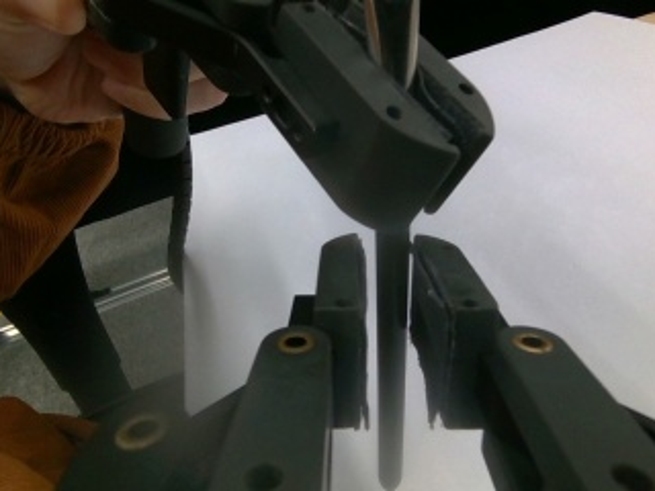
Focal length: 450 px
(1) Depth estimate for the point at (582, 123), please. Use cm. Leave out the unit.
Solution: 33.6
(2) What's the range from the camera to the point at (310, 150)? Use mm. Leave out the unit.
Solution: 81
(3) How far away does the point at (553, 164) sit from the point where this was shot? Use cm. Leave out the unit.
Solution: 30.7
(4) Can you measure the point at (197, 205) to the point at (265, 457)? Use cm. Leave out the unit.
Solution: 34.4
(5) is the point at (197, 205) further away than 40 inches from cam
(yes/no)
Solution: No
